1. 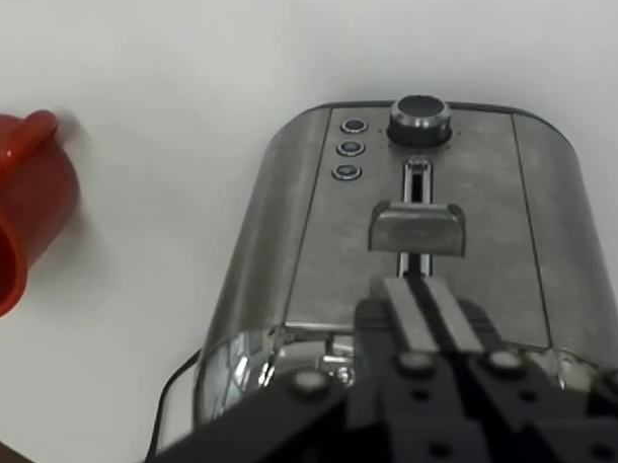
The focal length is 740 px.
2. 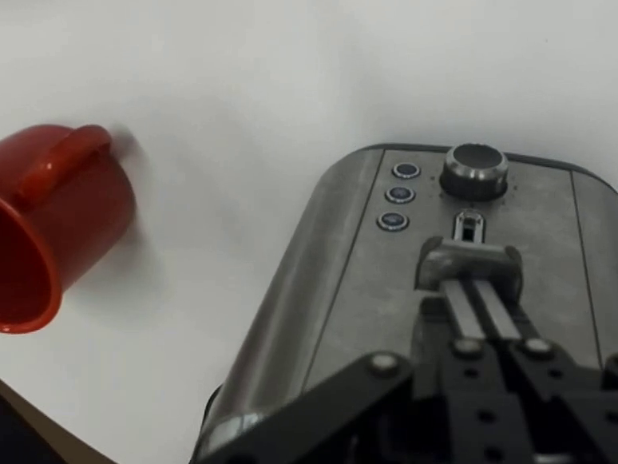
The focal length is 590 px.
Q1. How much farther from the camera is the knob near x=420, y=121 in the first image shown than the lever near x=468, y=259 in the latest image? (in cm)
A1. 14.2 cm

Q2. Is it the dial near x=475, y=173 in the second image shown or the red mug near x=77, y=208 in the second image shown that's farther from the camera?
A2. the red mug

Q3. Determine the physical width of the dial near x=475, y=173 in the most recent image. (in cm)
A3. 2.6 cm

